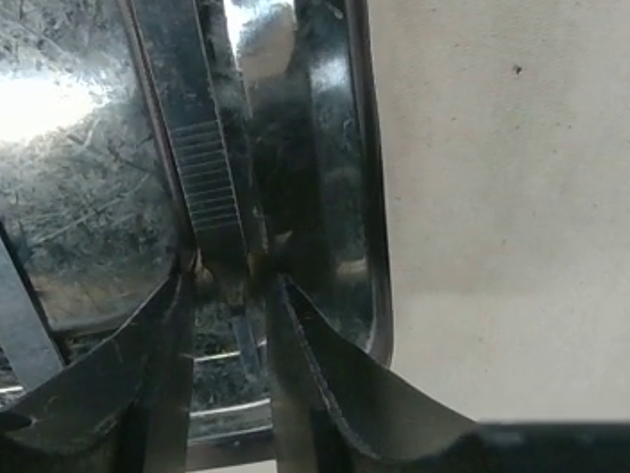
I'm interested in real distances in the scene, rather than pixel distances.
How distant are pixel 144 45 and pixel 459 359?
9.8 centimetres

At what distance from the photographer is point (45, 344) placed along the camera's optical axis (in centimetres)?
15.0

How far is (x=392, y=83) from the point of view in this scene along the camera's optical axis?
0.413ft

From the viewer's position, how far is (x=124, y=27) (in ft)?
0.375

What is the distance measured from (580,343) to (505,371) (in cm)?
1.8

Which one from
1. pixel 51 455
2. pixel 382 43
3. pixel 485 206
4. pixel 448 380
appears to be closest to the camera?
pixel 51 455

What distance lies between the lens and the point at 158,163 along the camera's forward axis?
130mm

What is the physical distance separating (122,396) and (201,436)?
92 mm

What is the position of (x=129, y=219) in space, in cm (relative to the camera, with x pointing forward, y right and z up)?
(13.6, -3.7, 0.3)

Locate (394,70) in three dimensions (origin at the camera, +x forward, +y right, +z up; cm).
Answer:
(12.5, 1.4, 2.9)

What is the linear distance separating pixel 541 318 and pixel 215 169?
0.261 feet

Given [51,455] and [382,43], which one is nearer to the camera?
[51,455]

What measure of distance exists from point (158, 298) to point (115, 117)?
3.4 cm

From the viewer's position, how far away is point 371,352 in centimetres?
15.9

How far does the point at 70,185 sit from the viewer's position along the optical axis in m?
0.130

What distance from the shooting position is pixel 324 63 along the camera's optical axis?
0.122m

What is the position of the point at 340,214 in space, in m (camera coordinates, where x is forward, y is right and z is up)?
(0.139, 0.005, 0.004)

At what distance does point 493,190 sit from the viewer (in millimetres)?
141

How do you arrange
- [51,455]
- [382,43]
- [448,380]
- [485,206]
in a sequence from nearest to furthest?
[51,455], [382,43], [485,206], [448,380]

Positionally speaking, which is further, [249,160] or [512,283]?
[512,283]

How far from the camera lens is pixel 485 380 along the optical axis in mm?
169

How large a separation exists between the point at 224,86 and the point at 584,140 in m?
0.068
